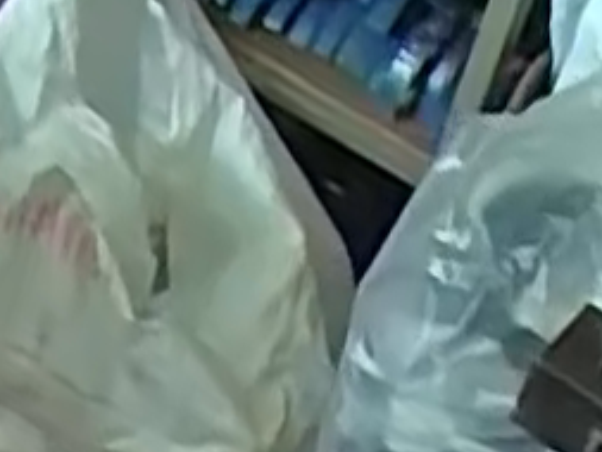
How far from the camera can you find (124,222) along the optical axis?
1.485 meters

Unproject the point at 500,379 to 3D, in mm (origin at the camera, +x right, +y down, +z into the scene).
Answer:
(118, 91, 941)

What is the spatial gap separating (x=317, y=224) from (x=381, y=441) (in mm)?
797

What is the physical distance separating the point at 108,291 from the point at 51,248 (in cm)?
6.6

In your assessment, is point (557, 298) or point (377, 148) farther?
point (377, 148)

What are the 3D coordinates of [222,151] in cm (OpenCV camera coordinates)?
(-8.2, -7.9, 168.8)

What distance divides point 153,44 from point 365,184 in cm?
26.5

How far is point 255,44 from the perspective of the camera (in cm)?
168.4

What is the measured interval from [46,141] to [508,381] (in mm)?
675

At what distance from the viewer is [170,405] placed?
5.023 ft

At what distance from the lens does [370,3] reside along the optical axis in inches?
66.27

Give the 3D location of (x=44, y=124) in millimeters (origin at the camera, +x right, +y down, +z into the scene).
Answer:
(-236, -93, 1486)

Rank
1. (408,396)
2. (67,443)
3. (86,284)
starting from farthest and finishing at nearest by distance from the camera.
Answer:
(67,443) > (86,284) > (408,396)

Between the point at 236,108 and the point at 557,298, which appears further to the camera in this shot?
the point at 236,108

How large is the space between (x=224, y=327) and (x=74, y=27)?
0.347 meters

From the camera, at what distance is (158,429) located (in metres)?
1.556

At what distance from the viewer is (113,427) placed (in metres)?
1.565

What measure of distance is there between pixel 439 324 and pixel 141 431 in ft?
2.038

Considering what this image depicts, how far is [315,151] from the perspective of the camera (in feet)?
5.586

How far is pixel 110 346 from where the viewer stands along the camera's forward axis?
150.9 cm

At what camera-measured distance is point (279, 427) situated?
5.202 ft

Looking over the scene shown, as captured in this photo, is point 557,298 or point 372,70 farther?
point 372,70

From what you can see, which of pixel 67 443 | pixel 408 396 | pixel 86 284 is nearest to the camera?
pixel 408 396
